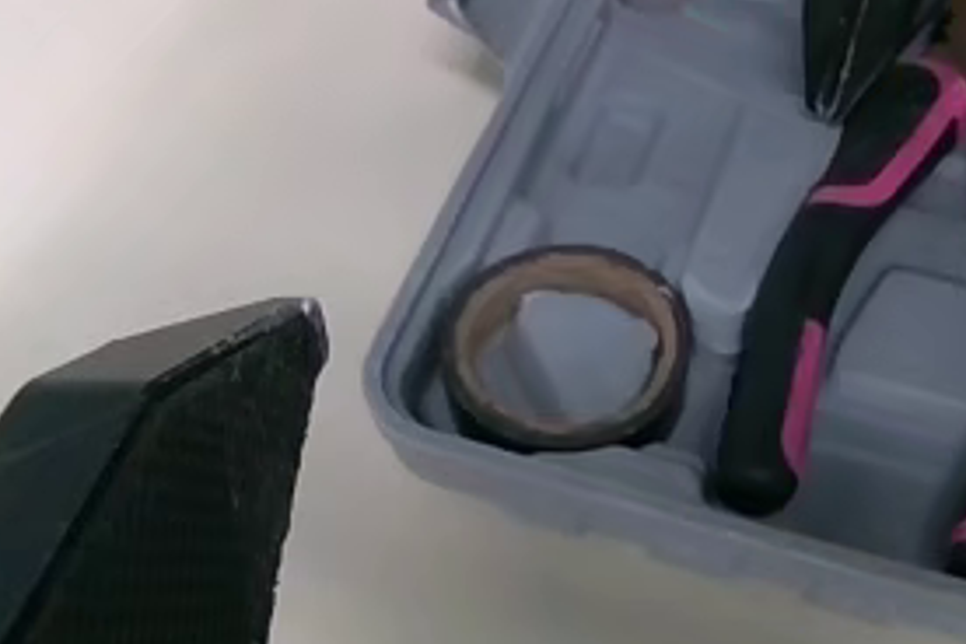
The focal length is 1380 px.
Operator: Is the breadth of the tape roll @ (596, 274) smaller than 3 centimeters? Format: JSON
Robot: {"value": false}
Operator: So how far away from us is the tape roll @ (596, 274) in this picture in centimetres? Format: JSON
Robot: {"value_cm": 24.4}
